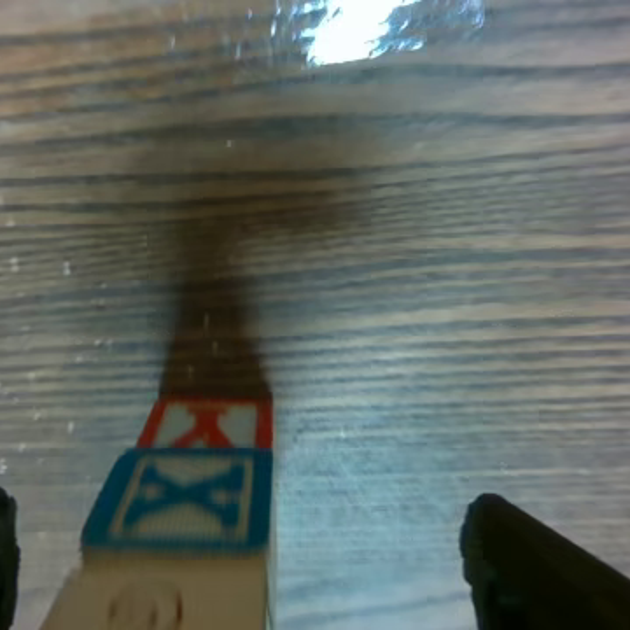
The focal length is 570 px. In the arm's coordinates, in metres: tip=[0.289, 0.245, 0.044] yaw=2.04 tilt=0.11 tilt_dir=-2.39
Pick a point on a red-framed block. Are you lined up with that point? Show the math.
Red-framed block: at (195, 422)
Spot straight below the gripper: (252, 521)
Gap right in the image ≈ -0.015 m
Gap up in the image ≈ -0.003 m
Image right, in the arm's axes = (cos(yaw), sin(yaw)) = (cos(2.04), sin(2.04)) = (-0.452, 0.892)
Image up, in the arm's axes = (-sin(yaw), cos(yaw)) = (-0.892, -0.452)
Move = gap right · image right + gap up · image up = -0.015 · (-0.452, 0.892) + (-0.003) · (-0.892, -0.452) = (0.009, -0.012) m
Target = tip + move = (0.289, 0.245) + (0.009, -0.012) = (0.298, 0.233) m
Distance to move = √(0.009² + (-0.012)²) = 0.015 m
Lined up (within 0.02 m)? 0.015 < 0.02, so yes
